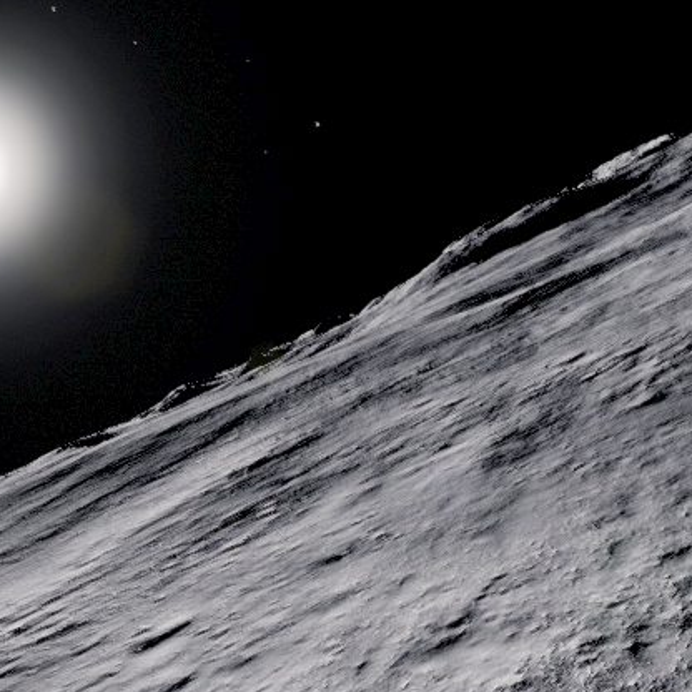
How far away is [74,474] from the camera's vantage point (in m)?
62.5

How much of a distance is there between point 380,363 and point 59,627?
34966 millimetres

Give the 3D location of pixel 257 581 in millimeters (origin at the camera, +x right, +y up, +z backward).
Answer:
(-2461, -6562, -13968)

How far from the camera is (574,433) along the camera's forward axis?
1538 centimetres

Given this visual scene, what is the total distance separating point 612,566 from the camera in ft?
27.5

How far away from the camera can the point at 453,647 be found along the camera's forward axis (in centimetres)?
774

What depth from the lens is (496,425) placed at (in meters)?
19.4

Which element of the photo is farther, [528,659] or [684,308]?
[684,308]

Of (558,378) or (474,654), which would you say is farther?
(558,378)

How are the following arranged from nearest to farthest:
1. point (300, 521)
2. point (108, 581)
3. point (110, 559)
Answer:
point (300, 521) < point (108, 581) < point (110, 559)

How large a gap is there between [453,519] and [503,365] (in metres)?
17.1

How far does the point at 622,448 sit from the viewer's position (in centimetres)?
1307

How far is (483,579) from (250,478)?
20.8 meters

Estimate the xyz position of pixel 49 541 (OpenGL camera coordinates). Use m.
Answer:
(-20.56, -13.69, -35.35)

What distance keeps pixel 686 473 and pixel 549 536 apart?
3.13 m

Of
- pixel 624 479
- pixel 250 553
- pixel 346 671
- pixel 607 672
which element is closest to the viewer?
pixel 607 672

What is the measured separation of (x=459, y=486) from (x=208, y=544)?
10.4 metres

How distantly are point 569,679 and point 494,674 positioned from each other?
102cm

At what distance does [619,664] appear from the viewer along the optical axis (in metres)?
6.18

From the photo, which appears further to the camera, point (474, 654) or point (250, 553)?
point (250, 553)

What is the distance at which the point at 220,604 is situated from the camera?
13279 millimetres

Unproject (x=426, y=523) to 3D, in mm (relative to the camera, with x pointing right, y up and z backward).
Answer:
(2092, -4663, -13315)

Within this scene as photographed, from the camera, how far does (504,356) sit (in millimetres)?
30405
